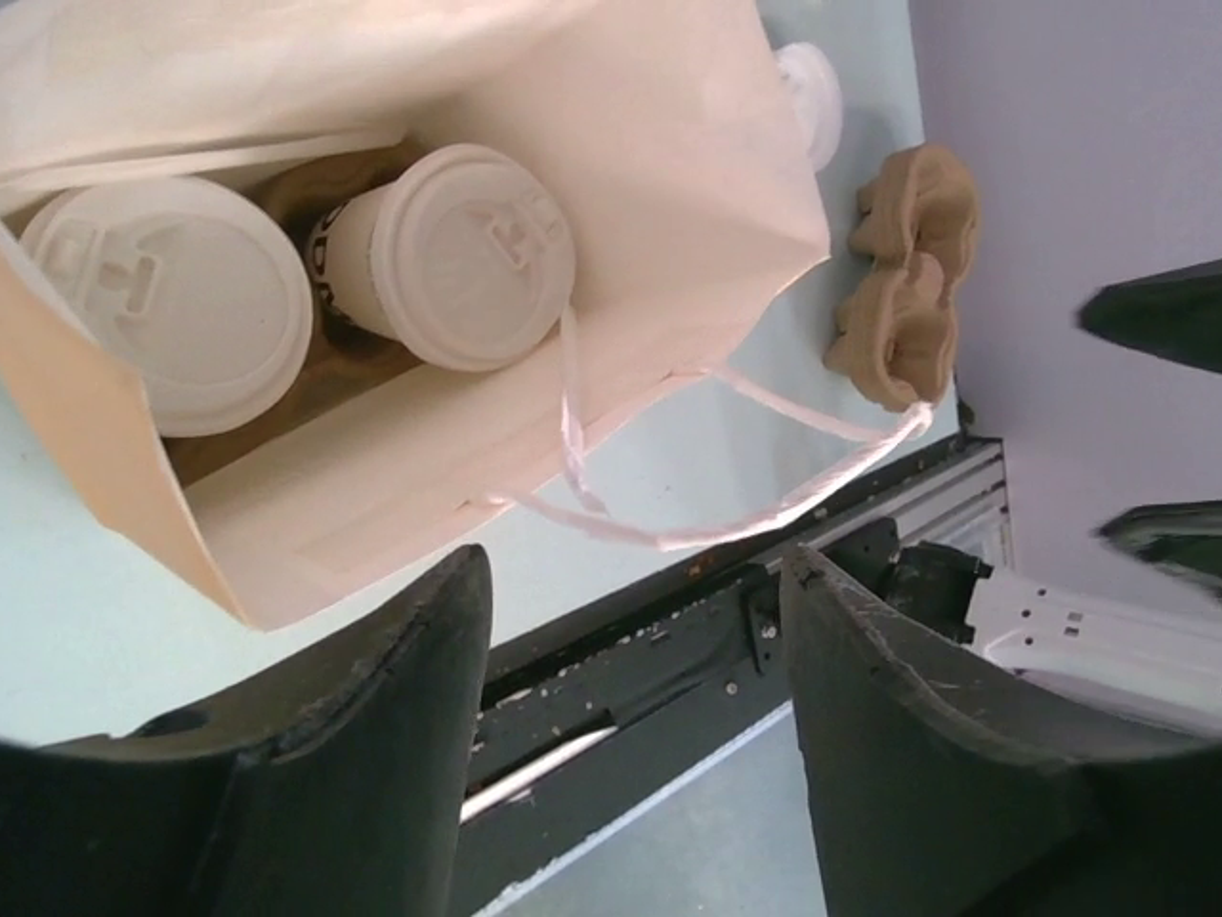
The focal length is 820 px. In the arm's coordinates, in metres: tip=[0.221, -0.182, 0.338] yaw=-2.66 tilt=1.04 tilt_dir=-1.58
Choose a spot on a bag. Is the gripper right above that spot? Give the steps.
Bag: at (88, 90)
Where the gripper would land: (447, 527)
Gap right in the picture ~ -0.072 m
Gap up in the picture ~ 0.106 m
Picture right, in the arm's axes = (cos(yaw), sin(yaw)) = (cos(-2.66), sin(-2.66)) = (-0.886, -0.463)
Picture up, in the arm's axes = (-sin(yaw), cos(yaw)) = (0.463, -0.886)
Move = gap right * picture right + gap up * picture up = -0.072 * (-0.886, -0.463) + 0.106 * (0.463, -0.886) = (0.113, -0.061) m
Goal = tip + move = (0.221, -0.182) + (0.113, -0.061) = (0.334, -0.243) m
Length of the move = sqrt(0.113**2 + (-0.061)**2) = 0.128 m
Lined up (within 0.02 m)? 0.128 >= 0.02, so no
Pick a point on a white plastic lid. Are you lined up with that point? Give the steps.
White plastic lid: at (168, 258)
Where the gripper would land: (447, 527)
Gap right in the picture ~ -0.044 m
Gap up in the picture ~ 0.084 m
Picture right, in the arm's axes = (cos(yaw), sin(yaw)) = (cos(-2.66), sin(-2.66)) = (-0.886, -0.463)
Picture up, in the arm's axes = (-sin(yaw), cos(yaw)) = (0.463, -0.886)
Move = gap right * picture right + gap up * picture up = -0.044 * (-0.886, -0.463) + 0.084 * (0.463, -0.886) = (0.078, -0.054) m
Goal = tip + move = (0.221, -0.182) + (0.078, -0.054) = (0.299, -0.236) m
Length of the move = sqrt(0.078**2 + (-0.054)**2) = 0.095 m
Lined up (within 0.02 m)? 0.095 >= 0.02, so no
